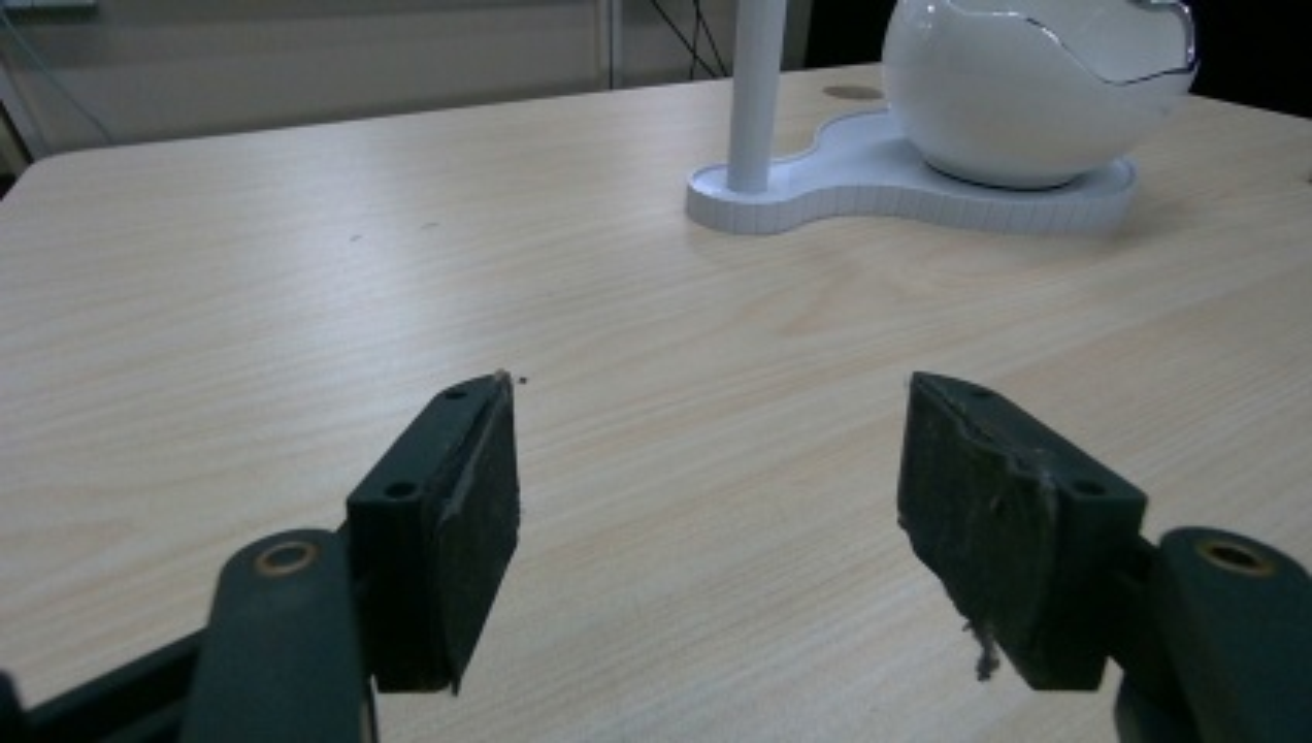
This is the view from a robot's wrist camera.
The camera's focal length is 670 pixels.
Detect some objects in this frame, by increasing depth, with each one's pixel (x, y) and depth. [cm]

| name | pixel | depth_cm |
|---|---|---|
| white round bowl | [1007, 94] | 28.6 |
| white lamp stand | [855, 165] | 34.9 |

